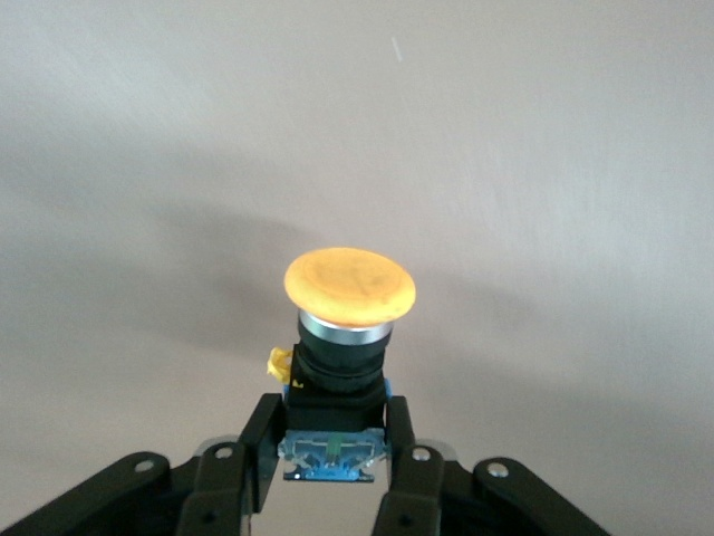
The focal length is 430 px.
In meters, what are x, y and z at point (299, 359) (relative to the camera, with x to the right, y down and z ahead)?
(-0.019, 0.027, 0.135)

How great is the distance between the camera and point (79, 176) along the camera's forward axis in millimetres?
233

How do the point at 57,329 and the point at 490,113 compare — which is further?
the point at 57,329

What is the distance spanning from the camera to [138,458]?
0.359 ft

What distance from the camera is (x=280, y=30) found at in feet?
0.720

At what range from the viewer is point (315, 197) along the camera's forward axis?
0.237 metres

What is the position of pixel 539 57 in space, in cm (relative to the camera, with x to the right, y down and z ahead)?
(9.3, -11.2, 22.3)

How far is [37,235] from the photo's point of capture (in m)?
0.239

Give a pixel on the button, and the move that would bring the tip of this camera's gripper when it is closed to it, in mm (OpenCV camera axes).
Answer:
(347, 335), offset (7, -45, -45)

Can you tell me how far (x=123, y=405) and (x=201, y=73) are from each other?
0.198 meters

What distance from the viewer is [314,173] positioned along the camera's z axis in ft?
0.768

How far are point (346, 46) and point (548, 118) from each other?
113mm

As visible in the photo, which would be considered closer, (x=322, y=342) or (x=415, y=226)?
(x=322, y=342)

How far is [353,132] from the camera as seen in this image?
0.230m

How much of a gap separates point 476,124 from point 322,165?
0.085m

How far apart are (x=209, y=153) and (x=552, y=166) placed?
18.6 cm

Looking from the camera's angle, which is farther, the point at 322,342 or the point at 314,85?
the point at 314,85

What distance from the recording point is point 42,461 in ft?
0.880
